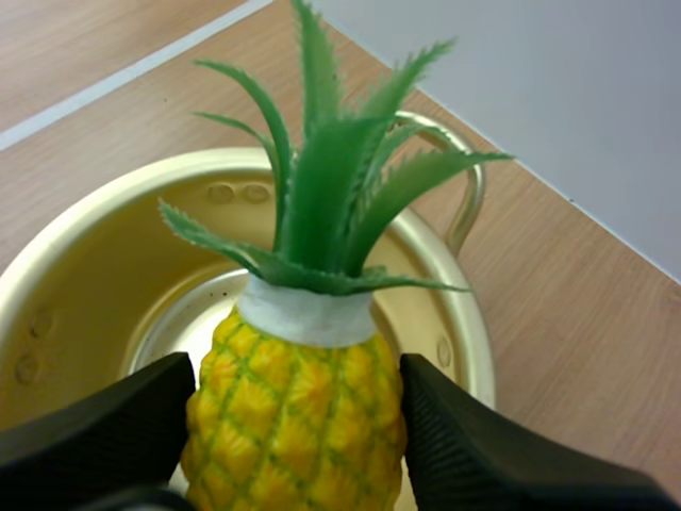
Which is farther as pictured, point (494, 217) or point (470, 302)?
point (494, 217)

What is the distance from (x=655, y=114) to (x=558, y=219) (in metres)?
0.07

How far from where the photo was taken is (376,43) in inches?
11.34

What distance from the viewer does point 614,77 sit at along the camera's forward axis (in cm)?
20.4

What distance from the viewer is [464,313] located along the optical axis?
137 millimetres

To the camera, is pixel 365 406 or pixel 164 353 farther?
pixel 164 353

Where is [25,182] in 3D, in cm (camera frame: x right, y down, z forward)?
(-18.2, -4.4, 23.3)

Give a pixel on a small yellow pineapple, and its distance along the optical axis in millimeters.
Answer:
(298, 414), 87 millimeters

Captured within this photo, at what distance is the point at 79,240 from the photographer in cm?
14.8

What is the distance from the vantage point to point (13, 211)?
225 mm

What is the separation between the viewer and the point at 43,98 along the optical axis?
25.9 cm

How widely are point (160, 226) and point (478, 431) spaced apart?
0.15m

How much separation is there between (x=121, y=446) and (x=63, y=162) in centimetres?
21.9

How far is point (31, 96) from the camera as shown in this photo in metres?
0.26

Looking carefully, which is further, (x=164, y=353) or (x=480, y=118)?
(x=480, y=118)

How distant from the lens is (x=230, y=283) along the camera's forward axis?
0.21 m

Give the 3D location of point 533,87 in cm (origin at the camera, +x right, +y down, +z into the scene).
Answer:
(10.6, -9.5, 22.7)

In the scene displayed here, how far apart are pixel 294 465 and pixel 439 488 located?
3.0 cm
